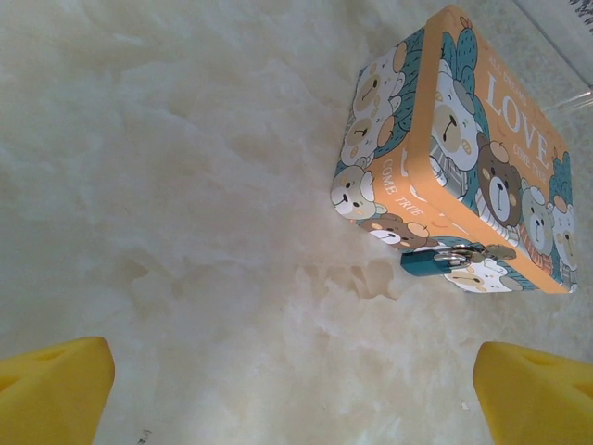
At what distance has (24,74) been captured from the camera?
14.3 cm

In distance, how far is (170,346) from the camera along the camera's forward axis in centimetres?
15.6

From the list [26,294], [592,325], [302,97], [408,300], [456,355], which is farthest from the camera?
[592,325]

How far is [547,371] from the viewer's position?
0.242ft

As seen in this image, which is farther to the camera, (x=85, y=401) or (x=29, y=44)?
(x=29, y=44)

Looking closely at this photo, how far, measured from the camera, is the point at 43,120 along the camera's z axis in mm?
144

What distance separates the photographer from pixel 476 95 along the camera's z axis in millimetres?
211

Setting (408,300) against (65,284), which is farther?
(408,300)

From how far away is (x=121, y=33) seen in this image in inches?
6.65

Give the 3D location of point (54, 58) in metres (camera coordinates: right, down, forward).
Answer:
(-0.099, -0.070, 0.150)

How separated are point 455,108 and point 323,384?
164 mm

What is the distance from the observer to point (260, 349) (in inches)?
7.12

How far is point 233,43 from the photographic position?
0.206 meters

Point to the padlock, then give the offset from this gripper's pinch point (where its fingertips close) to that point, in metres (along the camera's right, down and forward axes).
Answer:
[435,262], offset (0.094, -0.010, 0.144)

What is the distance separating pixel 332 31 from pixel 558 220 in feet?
0.677

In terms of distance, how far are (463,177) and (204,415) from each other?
16.7cm

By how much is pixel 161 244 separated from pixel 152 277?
1.5 centimetres

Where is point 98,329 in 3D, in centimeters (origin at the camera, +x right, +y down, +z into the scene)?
(-7.5, 4.1, 14.2)
